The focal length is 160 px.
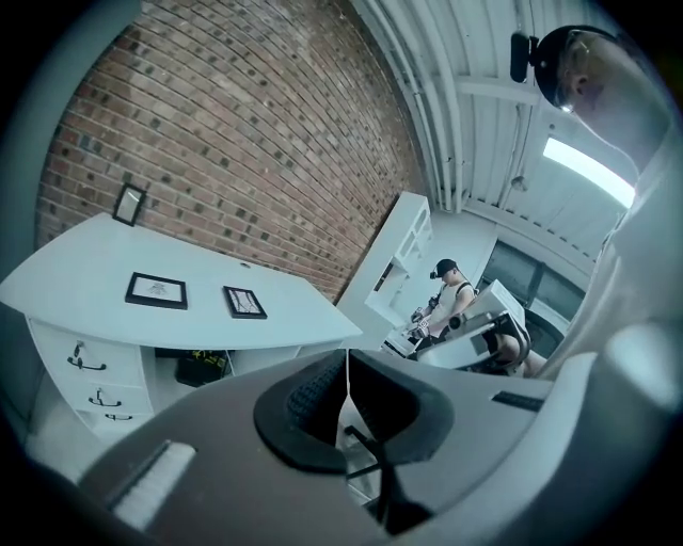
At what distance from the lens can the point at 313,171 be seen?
0.88 metres

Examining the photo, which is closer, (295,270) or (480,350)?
(480,350)

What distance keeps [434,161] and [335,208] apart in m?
1.50

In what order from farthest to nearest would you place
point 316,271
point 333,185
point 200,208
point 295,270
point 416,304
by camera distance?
point 416,304 → point 316,271 → point 295,270 → point 333,185 → point 200,208

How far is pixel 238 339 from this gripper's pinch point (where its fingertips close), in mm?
374

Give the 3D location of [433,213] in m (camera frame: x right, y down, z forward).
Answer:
(1.551, -0.986, 2.503)

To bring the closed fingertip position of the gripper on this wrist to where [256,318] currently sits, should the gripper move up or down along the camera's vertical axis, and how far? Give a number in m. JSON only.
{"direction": "down", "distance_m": 0.096}

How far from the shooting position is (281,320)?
53.2cm

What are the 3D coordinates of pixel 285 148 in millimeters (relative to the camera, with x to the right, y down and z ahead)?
(-308, -642, 703)

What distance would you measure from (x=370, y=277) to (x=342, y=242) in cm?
42.9

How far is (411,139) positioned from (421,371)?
2.01 m

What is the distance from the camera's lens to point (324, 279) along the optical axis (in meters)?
1.42

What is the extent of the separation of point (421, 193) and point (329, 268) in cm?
168.4

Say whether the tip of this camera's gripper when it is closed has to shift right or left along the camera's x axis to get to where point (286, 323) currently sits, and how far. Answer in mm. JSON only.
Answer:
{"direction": "left", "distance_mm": 209}

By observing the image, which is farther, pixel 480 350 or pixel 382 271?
pixel 382 271

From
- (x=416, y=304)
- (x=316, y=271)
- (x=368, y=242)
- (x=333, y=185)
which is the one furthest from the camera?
(x=416, y=304)

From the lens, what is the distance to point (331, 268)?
141.4 cm

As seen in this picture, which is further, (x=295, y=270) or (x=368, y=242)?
(x=368, y=242)

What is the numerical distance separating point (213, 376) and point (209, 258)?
0.72 m

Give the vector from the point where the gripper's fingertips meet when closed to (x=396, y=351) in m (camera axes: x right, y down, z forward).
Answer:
(0.423, 0.615, 1.106)

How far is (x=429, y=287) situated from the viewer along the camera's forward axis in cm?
228.3

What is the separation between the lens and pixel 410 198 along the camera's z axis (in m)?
1.47

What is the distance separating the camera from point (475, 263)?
2054 mm

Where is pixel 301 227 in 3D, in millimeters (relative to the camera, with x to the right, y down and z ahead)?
(-279, -281, 1016)

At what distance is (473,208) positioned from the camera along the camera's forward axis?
7.043ft

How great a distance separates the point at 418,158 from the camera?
61.77 inches

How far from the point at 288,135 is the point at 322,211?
517 millimetres
